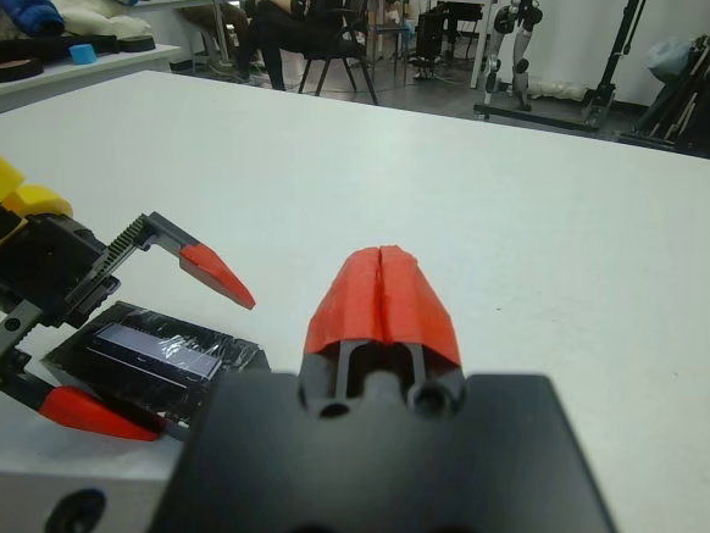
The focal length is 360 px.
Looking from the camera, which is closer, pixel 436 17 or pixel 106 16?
pixel 106 16

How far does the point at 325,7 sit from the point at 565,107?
1800 millimetres

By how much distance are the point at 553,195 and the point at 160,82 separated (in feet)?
2.58

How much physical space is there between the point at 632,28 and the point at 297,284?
2900 mm

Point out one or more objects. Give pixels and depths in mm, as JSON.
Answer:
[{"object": "chair", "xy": [355, 3], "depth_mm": 2262}]

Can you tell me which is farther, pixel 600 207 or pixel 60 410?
pixel 600 207

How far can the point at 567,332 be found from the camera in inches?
9.22

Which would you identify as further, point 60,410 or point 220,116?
point 220,116

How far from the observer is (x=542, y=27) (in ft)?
8.35

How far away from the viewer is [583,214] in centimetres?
35.2

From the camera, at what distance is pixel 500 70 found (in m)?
2.68

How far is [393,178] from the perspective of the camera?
421mm

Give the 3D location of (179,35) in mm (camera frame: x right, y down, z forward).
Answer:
(-1364, -1799, 3030)

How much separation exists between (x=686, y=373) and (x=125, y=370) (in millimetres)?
320

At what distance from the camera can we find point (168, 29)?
115.50 inches

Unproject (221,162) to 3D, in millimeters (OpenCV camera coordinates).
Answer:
(-161, -125, 462)

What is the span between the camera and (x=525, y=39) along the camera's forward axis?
2376 millimetres

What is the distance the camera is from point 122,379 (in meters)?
0.18
